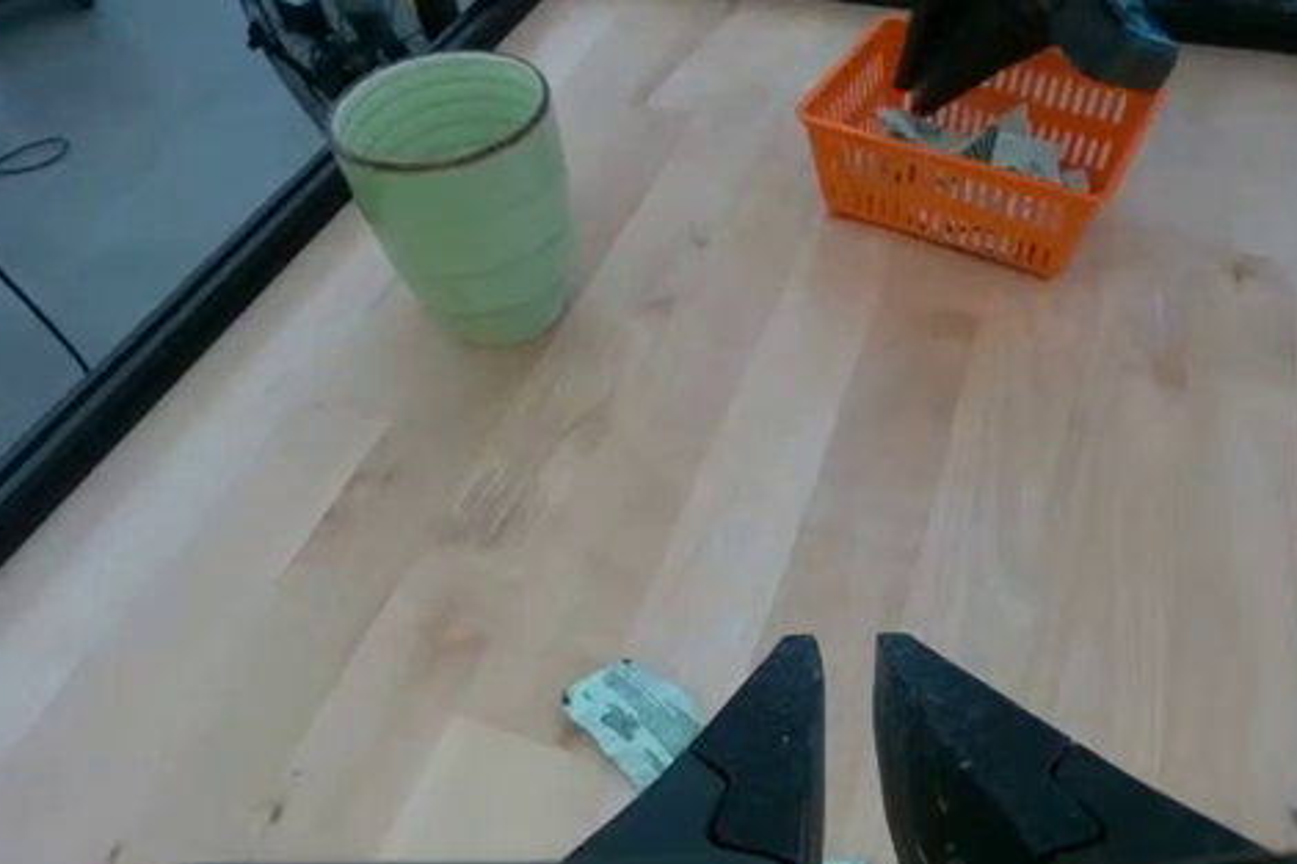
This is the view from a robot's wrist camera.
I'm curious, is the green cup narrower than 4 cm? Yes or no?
No
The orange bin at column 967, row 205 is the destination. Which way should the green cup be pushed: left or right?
Right
